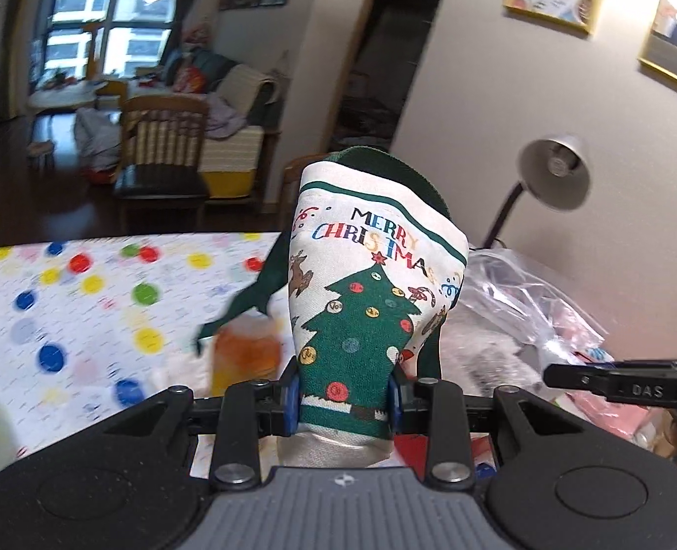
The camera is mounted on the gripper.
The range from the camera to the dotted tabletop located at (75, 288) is 44.5 cm.
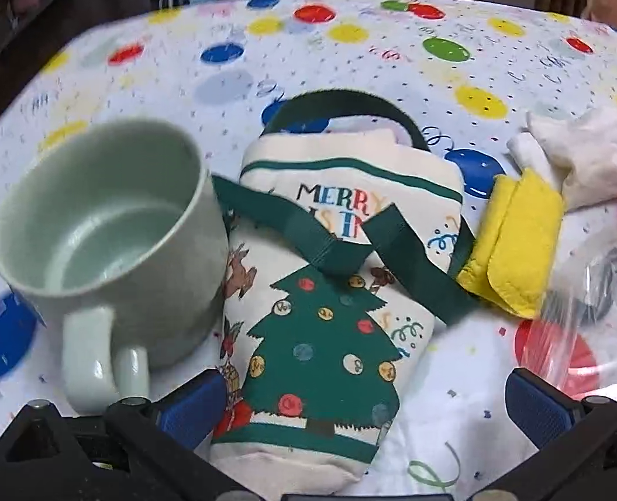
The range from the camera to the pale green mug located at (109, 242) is 18.0 cm.
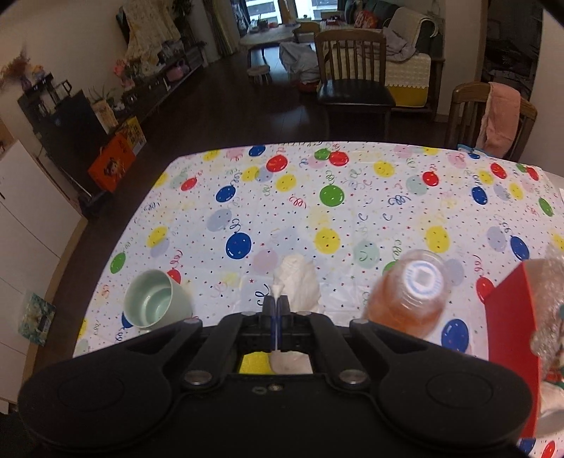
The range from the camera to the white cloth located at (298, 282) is 15.4 cm.
